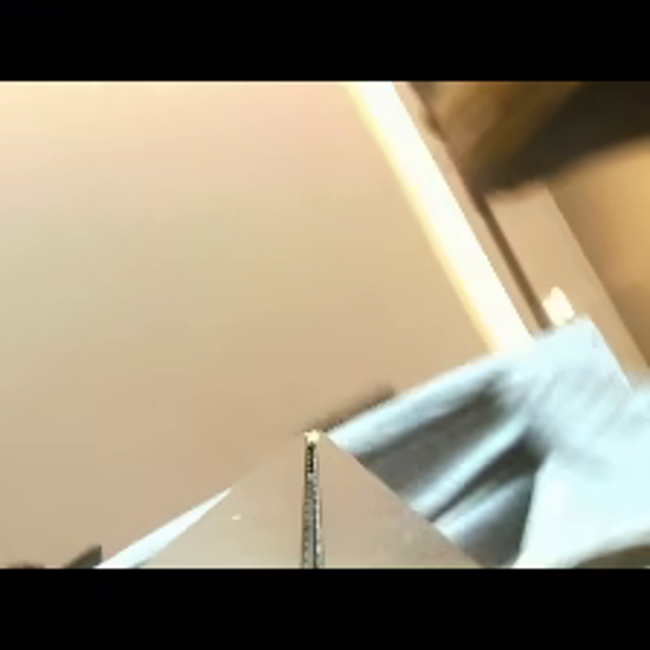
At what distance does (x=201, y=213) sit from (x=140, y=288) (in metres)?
0.079

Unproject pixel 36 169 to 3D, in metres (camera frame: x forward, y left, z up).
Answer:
(0.483, 0.185, 0.116)

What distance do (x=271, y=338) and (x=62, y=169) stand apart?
0.189 m

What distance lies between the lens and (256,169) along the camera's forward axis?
551mm

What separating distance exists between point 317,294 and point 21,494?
0.815 feet

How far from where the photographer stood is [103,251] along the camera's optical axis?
0.483 m

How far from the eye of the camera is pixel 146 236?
0.498 m

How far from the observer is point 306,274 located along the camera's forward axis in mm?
535

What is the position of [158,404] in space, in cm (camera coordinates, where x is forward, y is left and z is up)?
(46.3, 9.6, -4.5)

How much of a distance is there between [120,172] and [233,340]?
0.487ft

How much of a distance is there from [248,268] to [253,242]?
2.3 centimetres

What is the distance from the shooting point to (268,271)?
0.524 m

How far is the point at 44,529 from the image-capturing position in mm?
418

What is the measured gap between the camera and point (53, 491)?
1.395 ft

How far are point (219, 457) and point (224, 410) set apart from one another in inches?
1.26

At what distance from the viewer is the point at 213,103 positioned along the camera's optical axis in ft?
1.828

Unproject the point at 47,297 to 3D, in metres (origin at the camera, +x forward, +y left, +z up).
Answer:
(0.459, 0.168, 0.026)

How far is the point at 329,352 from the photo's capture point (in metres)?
0.520
